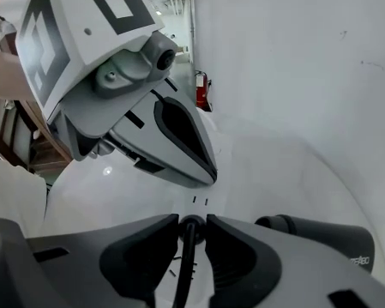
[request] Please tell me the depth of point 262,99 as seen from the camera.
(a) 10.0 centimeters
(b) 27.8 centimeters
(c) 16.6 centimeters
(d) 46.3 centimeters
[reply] d
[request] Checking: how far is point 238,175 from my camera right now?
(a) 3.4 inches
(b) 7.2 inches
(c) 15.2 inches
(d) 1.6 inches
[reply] b
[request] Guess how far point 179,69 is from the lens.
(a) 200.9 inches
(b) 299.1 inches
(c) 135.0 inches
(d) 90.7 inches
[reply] c
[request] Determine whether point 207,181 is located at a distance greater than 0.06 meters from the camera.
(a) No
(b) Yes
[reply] b
